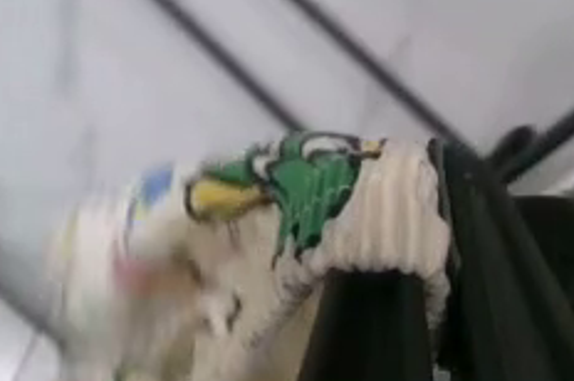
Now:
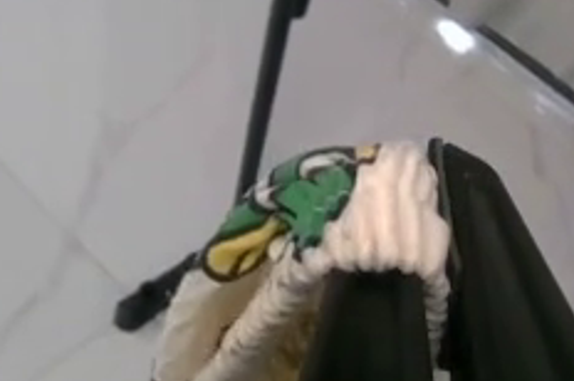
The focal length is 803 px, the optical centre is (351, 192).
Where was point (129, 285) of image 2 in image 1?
out of view
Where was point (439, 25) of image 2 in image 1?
out of view
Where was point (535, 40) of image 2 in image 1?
out of view
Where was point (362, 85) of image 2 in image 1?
out of view
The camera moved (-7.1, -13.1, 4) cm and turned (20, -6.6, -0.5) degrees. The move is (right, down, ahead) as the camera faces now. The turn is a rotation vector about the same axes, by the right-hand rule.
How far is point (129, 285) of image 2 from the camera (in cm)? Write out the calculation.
Same point in image 1: out of view, so can't triangulate
Depth ≈ 111.0 cm
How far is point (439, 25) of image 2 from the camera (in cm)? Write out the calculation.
Same point in image 1: out of view, so can't triangulate
Depth ≈ 160.9 cm
